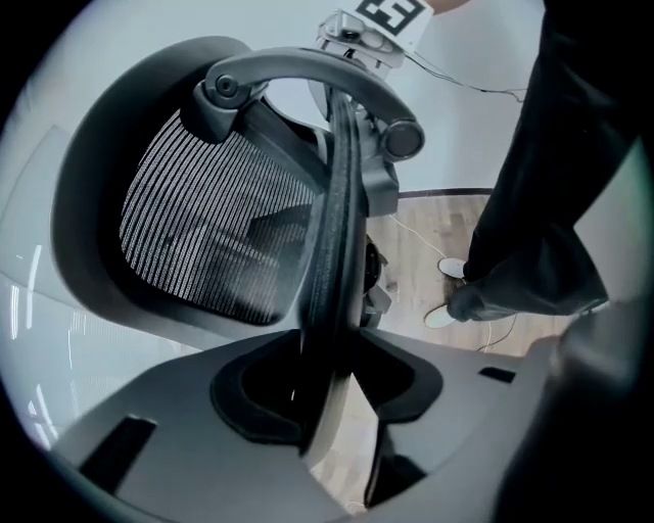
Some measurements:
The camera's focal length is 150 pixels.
Operator: what depth is point <446, 218> at
Options: 1452 millimeters | 621 millimeters | 950 millimeters | 406 millimeters
Robot: 950 millimeters
Operator: Point <404, 271> or point <435, 298>: which one is nearer the camera?
Options: point <435, 298> | point <404, 271>
Robot: point <435, 298>
Operator: Compute the depth of point <411, 300> in camera coordinates.
Options: 912 millimeters | 1292 millimeters
Robot: 912 millimeters
Operator: What's the as-the-crow-flies distance from point <435, 298> to point <463, 253>?
Options: 365 millimeters | 579 millimeters | 916 millimeters
Robot: 365 millimeters
Operator: How far is point <419, 236> from me, looking through this camera?
Options: 1842 millimeters | 3363 millimeters | 553 millimeters | 1009 millimeters
Robot: 1009 millimeters
Operator: Need depth of point <463, 253> from the camera.
Options: 834 millimeters | 1238 millimeters
Robot: 834 millimeters
Operator: depth from camera for point <390, 276>
Options: 1854 millimeters | 1025 millimeters
Robot: 1025 millimeters
